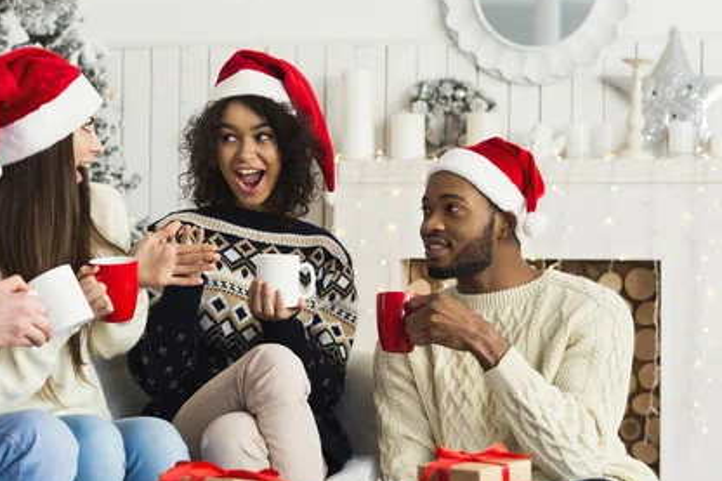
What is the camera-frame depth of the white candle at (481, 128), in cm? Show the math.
Edges: (465, 128), (503, 128)
True size across the view: about 12.2 cm
Size in pixels = 503 - 465 = 38 px
Focal length: about 1450 px
Distance = focal length * true size / size in pixels = 1450 * 12.2 / 38 = 465.5 cm
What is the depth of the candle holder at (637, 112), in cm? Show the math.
Edges: (635, 56), (637, 157)
True size across the view: about 32.3 cm
Size in pixels = sqrt((637 - 635)^2 + (157 - 56)^2) = 101 px
Distance = focal length * true size / size in pixels = 1450 * 32.3 / 101 = 463.7 cm
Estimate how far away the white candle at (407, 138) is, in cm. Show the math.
Edges: (406, 111), (406, 160)
True size across the view: about 16.1 cm
Size in pixels = 160 - 111 = 49 px
Distance = focal length * true size / size in pixels = 1450 * 16.1 / 49 = 476.4 cm
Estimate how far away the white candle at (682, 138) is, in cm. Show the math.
Edges: (682, 120), (682, 155)
True size across the view: about 11.2 cm
Size in pixels = 155 - 120 = 35 px
Distance = focal length * true size / size in pixels = 1450 * 11.2 / 35 = 464.0 cm
